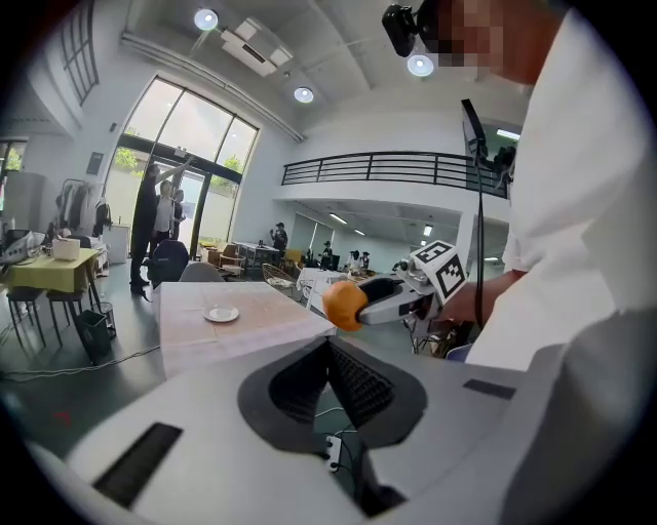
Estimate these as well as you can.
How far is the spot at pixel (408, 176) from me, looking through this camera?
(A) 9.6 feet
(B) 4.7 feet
A
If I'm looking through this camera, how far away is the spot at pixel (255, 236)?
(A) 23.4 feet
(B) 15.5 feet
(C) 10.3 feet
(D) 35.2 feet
B
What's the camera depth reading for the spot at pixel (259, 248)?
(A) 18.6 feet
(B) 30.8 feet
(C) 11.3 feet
C
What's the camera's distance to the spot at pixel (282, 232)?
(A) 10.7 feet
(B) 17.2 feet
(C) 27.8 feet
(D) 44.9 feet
B
